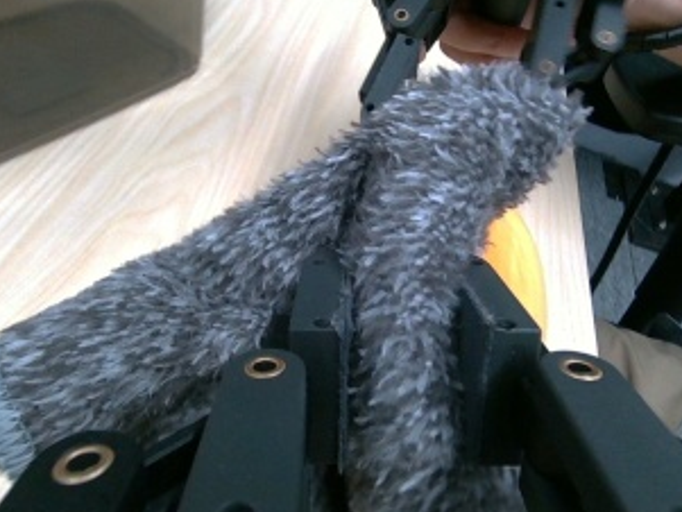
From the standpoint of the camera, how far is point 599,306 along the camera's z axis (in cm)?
112.0

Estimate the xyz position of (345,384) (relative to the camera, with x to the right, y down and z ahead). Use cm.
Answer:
(0.1, 2.1, 8.2)

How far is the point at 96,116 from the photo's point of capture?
0.292 metres

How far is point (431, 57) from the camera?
0.392 meters

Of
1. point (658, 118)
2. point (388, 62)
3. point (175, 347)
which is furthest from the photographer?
point (658, 118)

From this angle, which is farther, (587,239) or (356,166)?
(587,239)

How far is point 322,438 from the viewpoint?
7.9cm

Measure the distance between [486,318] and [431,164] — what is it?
0.033 meters

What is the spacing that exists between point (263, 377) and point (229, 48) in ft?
1.124

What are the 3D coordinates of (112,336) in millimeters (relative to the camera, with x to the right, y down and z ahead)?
(-40, 14, 86)

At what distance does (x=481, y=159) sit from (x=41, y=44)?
23.8 cm

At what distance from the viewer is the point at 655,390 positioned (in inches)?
13.74

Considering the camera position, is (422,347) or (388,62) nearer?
(422,347)

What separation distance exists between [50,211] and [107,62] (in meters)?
0.091

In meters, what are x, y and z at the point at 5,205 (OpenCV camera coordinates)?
(-0.167, -0.025, 0.246)

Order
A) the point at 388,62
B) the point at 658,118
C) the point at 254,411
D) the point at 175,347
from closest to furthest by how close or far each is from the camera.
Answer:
1. the point at 254,411
2. the point at 175,347
3. the point at 388,62
4. the point at 658,118

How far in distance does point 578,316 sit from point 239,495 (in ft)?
0.838

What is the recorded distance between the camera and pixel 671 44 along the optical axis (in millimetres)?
263

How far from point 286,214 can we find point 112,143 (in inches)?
9.04

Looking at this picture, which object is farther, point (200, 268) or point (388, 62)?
point (388, 62)

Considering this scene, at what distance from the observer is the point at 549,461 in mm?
68

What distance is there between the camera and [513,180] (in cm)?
10.2

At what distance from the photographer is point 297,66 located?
14.16 inches
